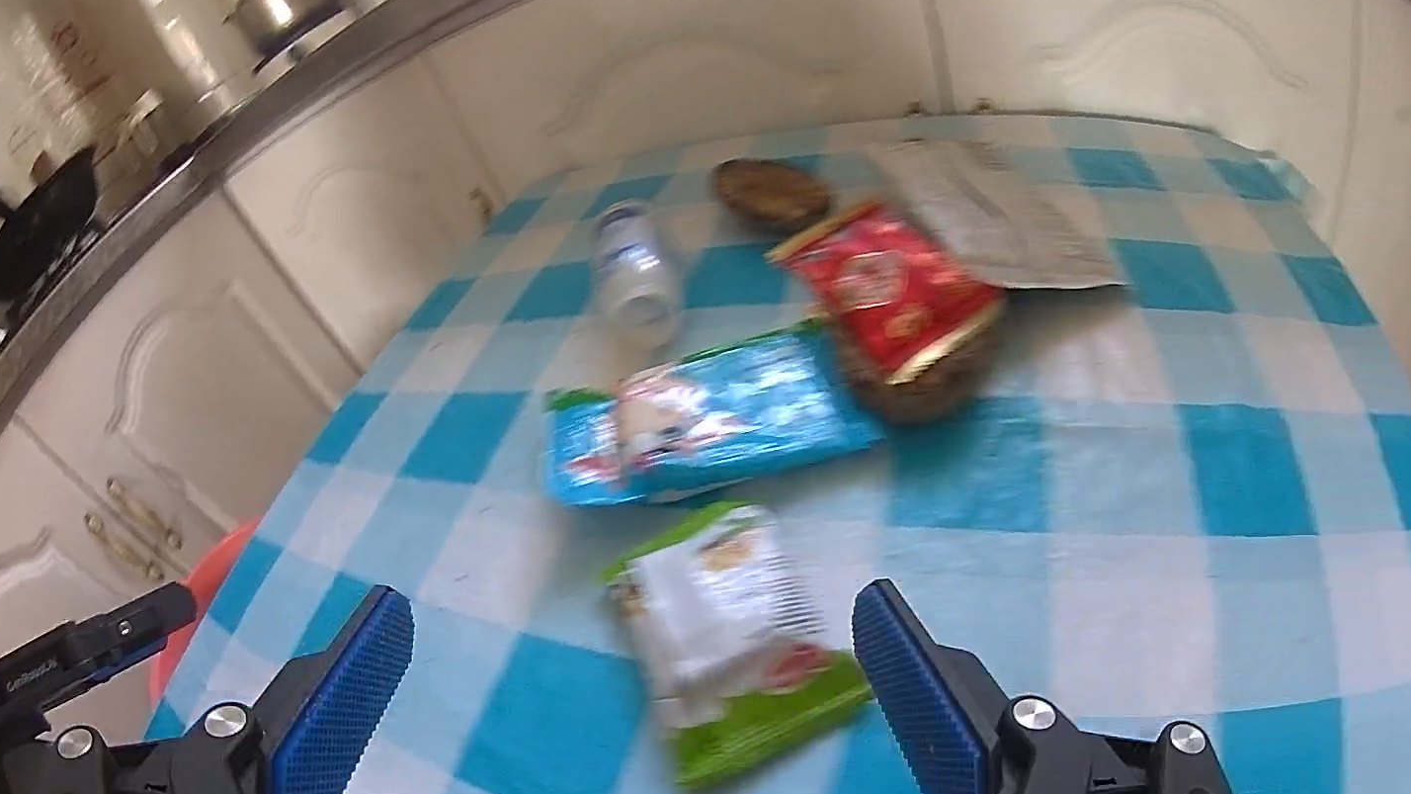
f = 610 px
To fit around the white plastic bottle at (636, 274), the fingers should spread 38 millimetres.
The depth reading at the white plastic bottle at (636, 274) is 257 millimetres.
